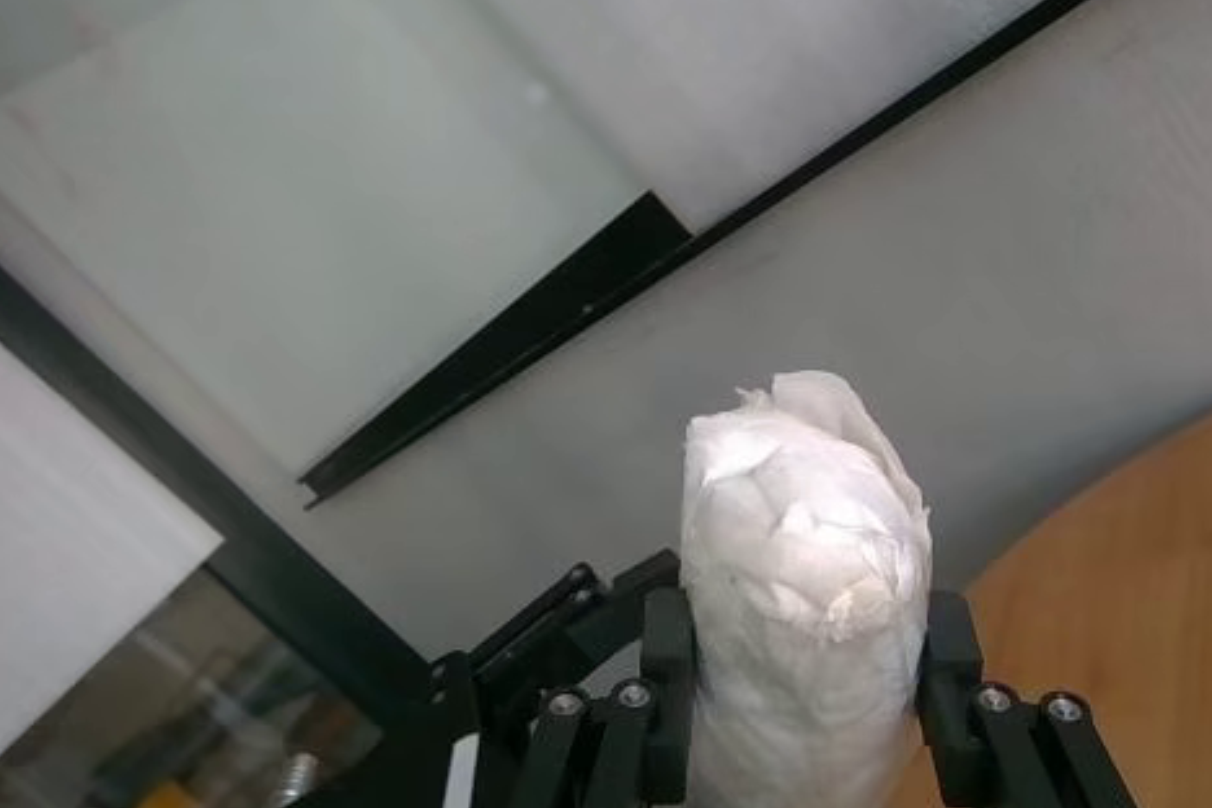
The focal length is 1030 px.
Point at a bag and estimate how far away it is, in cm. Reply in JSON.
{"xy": [804, 589], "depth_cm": 13.6}
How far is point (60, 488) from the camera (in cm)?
180.0
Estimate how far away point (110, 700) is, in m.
2.017
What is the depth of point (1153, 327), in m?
0.592
